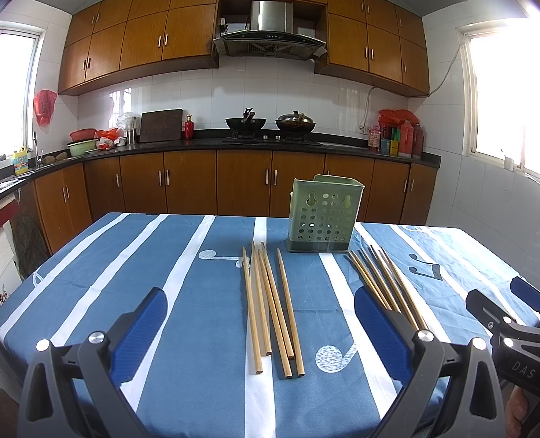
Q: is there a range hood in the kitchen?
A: yes, there is
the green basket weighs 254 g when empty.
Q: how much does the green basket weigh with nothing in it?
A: 254 g
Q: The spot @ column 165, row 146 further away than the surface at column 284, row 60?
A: No.
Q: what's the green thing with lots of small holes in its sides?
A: it's a green plastic basket.
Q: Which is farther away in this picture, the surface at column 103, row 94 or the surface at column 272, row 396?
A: For the surface at column 103, row 94 versus the surface at column 272, row 396, the deeper object is the surface at column 103, row 94.
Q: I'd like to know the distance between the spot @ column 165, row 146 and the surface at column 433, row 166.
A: The direct distance between the spot @ column 165, row 146 and the surface at column 433, row 166 works out to 2.23 metres.
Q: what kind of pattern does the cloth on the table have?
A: it has wide blue stripes with narrower white stripes between them.
